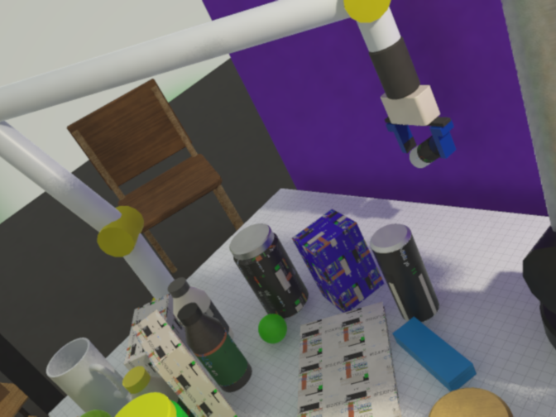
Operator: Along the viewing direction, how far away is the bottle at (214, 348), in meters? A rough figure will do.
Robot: The image puts the bottle at (214, 348) at a depth of 0.69 meters.
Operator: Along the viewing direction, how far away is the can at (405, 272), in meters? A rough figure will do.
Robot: The image puts the can at (405, 272) at a depth of 0.64 meters.
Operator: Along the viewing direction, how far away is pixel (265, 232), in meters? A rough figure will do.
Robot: The image puts pixel (265, 232) at a depth of 0.76 meters.
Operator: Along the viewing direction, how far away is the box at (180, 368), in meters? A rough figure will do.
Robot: The image puts the box at (180, 368) at a depth of 0.58 meters.
